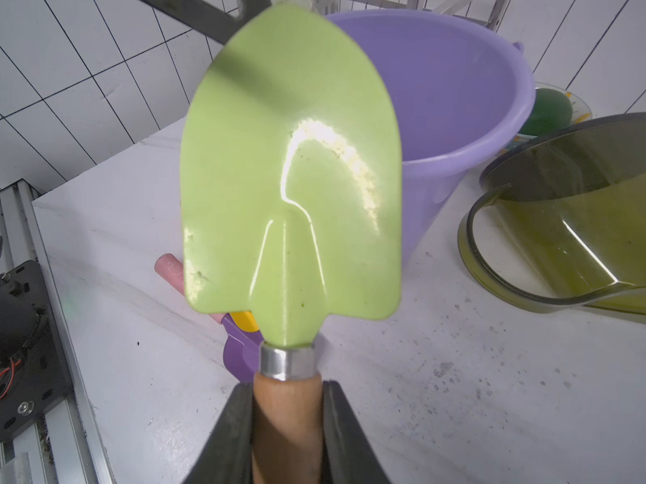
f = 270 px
Question: So how far away from us is point (583, 376) in this picture?
Answer: It's 26.6 centimetres away.

Question: Is point (347, 369) or point (387, 225) the nearer one?
Answer: The closer one is point (387, 225).

Question: Which one is farther, camera-wise: point (201, 467) or point (282, 303)?
Answer: Point (282, 303) is more distant.

Question: How far away from the viewer does point (187, 192) sit?
Answer: I'd say 8.5 centimetres.

Question: How far do you reckon point (347, 369) is from point (239, 417)?
Answer: About 20.5 centimetres.

Question: Find the distance between point (239, 417) and the camera.
Answer: Looks like 7.3 centimetres.

